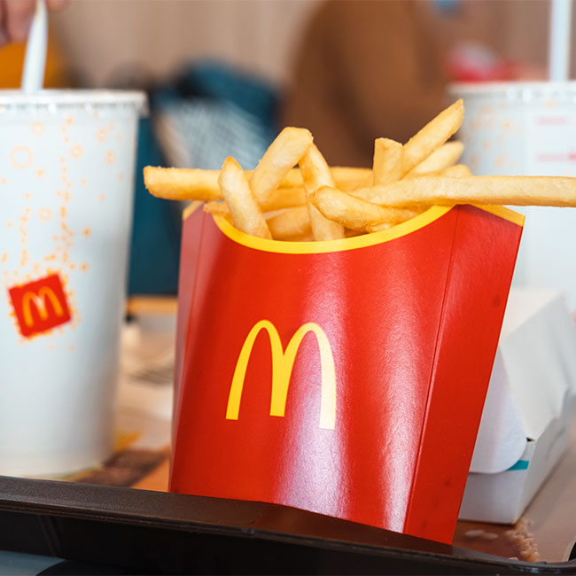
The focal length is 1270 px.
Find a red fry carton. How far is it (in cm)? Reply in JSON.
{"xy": [340, 365], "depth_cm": 41.5}
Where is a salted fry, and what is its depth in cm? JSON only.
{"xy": [211, 189], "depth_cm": 44.6}
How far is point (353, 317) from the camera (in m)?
0.417
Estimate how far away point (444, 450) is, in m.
0.415
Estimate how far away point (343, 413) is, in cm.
41.4
